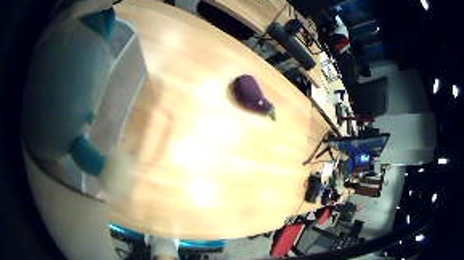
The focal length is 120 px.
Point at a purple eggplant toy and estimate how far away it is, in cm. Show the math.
Pixel: (248, 93)
Edge pixels: (244, 106), (262, 94)
Size in pixels = √((262 - 244)² + (106 - 94)²) = 22 px
Real size ≈ 6.6 cm
Depth = focal length · real size / size in pixels = 120 · 6.6 / 22 = 36.0 cm
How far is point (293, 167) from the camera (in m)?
0.534
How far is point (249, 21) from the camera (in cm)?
38.9
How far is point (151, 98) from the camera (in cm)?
27.5
